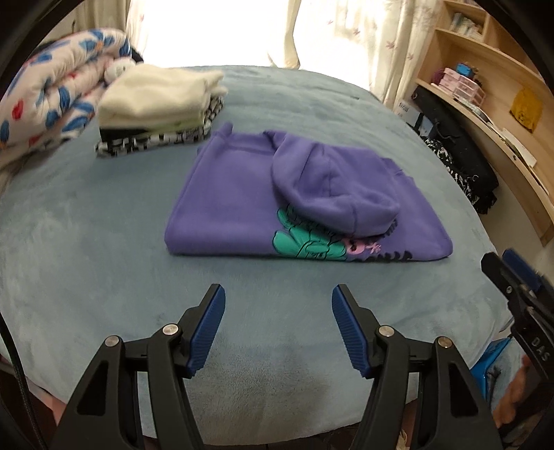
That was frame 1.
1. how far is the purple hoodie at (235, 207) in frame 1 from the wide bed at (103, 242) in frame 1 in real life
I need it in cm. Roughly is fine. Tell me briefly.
Just about 21 centimetres.
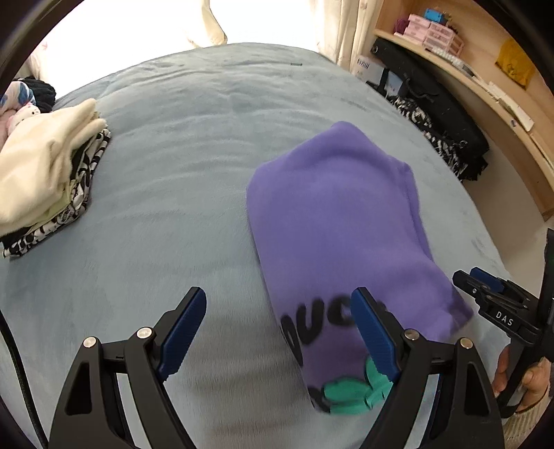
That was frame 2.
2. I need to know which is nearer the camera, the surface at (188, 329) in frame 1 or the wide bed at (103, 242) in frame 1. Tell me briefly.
Pretty sure it's the surface at (188, 329) in frame 1.
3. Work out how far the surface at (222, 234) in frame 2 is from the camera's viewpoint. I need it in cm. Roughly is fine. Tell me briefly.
Approximately 26 centimetres.
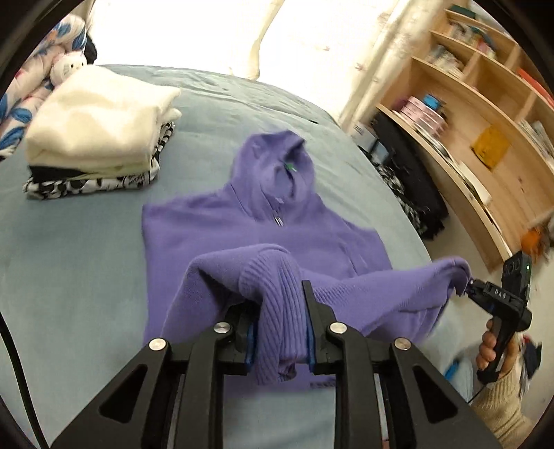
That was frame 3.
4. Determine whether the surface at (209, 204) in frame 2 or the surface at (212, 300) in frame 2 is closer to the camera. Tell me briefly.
It's the surface at (212, 300) in frame 2.
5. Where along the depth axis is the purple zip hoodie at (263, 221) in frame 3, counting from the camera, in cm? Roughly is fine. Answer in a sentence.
The camera is 37 centimetres from the purple zip hoodie at (263, 221) in frame 3.
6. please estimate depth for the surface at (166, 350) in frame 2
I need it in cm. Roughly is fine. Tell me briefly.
The surface at (166, 350) in frame 2 sits about 6 centimetres away.
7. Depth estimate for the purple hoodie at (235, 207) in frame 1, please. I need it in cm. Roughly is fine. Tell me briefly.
That's 30 centimetres.
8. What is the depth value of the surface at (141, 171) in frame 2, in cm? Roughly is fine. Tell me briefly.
Roughly 30 centimetres.
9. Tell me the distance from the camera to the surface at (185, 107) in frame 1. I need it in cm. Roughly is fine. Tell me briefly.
Depth: 34 centimetres.
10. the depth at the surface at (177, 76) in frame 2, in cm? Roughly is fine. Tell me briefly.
48 centimetres.
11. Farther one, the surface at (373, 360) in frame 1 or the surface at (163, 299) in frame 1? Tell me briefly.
The farther one is the surface at (163, 299) in frame 1.
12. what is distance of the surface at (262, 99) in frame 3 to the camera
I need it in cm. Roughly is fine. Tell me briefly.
Roughly 81 centimetres from the viewpoint.
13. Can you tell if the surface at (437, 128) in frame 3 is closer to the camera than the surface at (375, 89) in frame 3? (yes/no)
yes
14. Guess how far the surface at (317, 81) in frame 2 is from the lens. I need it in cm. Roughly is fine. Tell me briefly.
53 centimetres, roughly.
